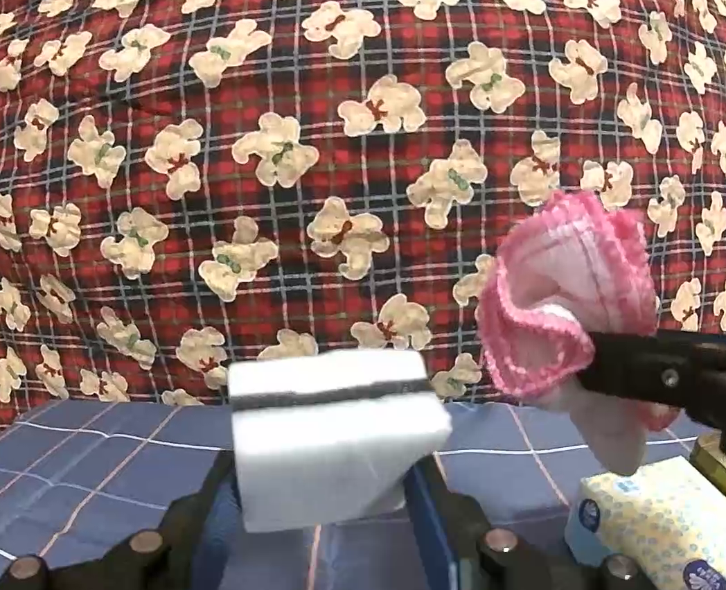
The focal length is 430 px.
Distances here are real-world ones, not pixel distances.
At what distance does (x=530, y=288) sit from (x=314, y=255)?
0.919 ft

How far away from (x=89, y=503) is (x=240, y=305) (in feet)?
0.737

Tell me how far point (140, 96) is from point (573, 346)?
0.416 meters

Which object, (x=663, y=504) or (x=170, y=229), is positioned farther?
(x=170, y=229)

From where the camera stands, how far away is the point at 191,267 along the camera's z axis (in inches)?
14.88

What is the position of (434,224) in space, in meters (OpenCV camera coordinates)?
(0.065, -0.064, 0.380)

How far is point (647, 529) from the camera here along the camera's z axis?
0.151 m

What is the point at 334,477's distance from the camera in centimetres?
9.3

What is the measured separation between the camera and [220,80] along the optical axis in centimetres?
34.3

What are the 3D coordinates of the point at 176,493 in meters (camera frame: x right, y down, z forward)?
(-0.137, 0.145, 0.267)

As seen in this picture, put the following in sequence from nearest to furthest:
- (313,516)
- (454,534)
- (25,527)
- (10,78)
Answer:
(454,534)
(313,516)
(25,527)
(10,78)

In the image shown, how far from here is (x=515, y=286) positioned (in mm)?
125

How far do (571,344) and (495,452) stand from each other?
0.842ft

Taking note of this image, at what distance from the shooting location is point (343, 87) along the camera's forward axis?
354mm

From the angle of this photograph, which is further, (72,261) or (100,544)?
(72,261)

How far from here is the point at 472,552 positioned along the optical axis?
70mm

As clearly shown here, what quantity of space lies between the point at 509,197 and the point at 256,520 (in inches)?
14.25

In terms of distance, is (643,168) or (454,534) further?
(643,168)

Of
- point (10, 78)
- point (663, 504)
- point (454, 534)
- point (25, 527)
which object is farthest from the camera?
point (10, 78)

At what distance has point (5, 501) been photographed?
21.2 centimetres

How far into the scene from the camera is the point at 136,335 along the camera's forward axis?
0.402m

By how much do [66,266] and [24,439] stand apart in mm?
190

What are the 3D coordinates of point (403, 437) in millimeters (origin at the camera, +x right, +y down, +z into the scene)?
(10, 33, 94)
